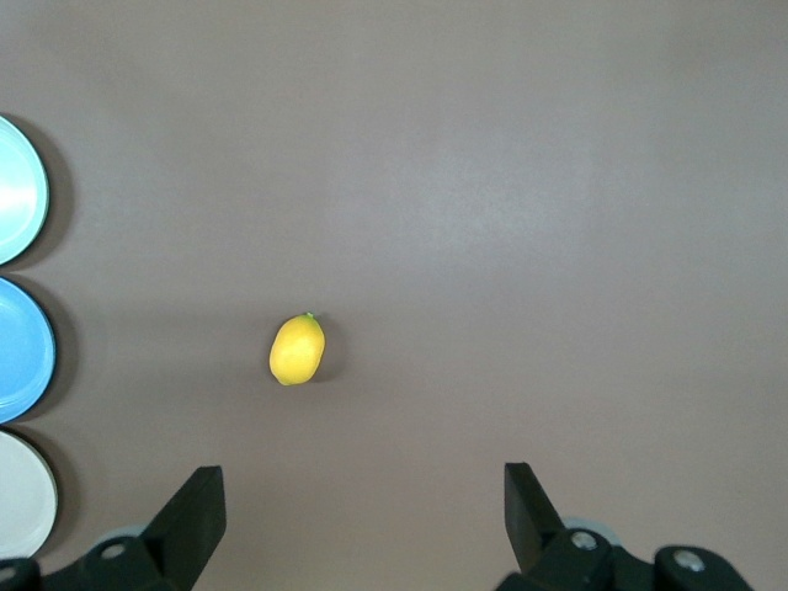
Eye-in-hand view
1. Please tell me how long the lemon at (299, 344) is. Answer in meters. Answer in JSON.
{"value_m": 0.090}
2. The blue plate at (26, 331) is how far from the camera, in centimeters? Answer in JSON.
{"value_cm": 59.9}
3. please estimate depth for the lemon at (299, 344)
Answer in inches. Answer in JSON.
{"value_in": 22.0}
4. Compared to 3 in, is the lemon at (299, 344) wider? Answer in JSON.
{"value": false}
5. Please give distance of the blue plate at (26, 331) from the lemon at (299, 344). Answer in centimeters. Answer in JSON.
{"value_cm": 36.0}
